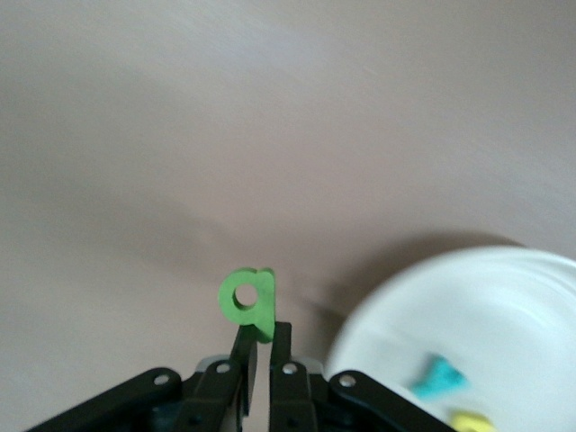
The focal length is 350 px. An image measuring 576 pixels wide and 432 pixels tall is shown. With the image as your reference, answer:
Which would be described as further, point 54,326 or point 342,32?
point 54,326

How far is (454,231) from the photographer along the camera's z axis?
0.216 meters

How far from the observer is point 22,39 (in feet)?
0.703

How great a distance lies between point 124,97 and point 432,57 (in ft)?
0.613

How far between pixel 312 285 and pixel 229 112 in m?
0.123

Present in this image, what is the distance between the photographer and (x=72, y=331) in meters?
0.255

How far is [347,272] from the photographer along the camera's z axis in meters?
0.227

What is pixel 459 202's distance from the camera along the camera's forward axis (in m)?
0.213

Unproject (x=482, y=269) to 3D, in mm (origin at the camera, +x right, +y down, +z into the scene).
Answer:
(117, 32, 211)

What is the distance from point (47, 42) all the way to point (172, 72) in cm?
8.1

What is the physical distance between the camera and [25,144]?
228 mm

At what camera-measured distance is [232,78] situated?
209 millimetres

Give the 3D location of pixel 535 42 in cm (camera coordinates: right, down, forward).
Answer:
(13.6, -9.7, 19.2)

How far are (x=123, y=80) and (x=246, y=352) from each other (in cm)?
18.1

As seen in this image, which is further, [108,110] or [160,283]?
[160,283]

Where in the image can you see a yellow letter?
[470,420]

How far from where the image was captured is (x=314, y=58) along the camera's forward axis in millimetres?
203

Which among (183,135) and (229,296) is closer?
(229,296)
